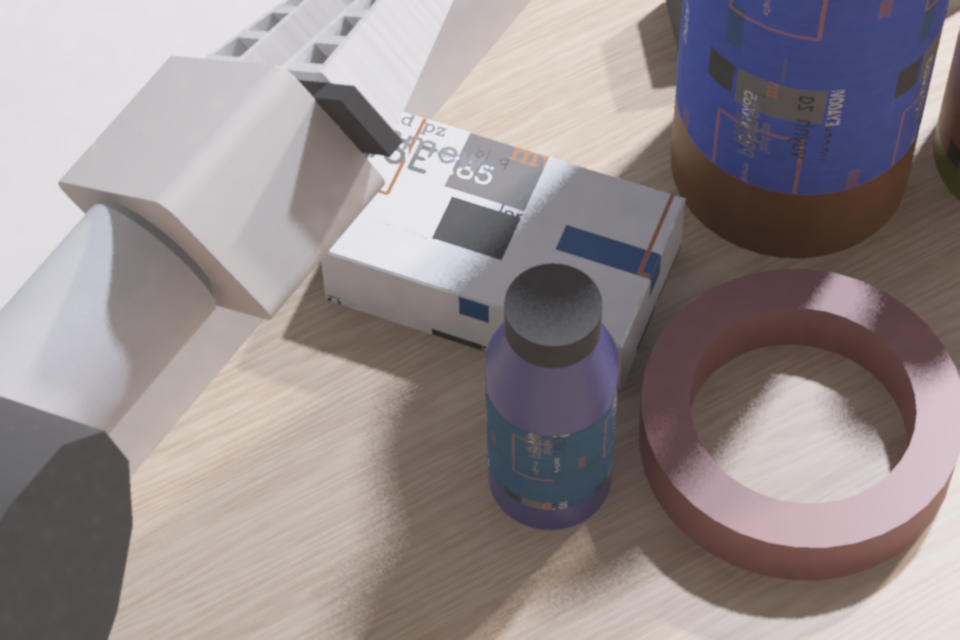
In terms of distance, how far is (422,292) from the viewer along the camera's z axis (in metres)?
0.85

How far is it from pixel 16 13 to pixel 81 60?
0.117 feet

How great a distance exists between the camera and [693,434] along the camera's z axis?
821mm

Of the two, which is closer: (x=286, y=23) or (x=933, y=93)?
(x=286, y=23)

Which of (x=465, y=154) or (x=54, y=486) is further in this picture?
(x=465, y=154)

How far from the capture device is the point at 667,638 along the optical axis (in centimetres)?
80.8

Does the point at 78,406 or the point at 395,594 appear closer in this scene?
the point at 78,406

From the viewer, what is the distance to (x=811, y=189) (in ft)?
2.79

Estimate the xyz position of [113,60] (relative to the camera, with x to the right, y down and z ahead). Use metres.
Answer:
(-0.139, -0.099, 0.936)

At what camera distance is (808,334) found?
0.86 metres

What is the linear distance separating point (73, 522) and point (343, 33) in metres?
0.26

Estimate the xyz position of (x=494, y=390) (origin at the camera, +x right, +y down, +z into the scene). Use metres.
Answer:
(0.005, 0.022, 0.772)

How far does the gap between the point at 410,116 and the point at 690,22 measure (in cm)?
11.5

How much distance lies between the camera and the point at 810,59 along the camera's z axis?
2.592 feet

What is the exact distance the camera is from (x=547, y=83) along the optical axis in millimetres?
931

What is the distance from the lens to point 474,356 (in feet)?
2.84

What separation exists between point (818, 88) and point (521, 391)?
0.14 metres
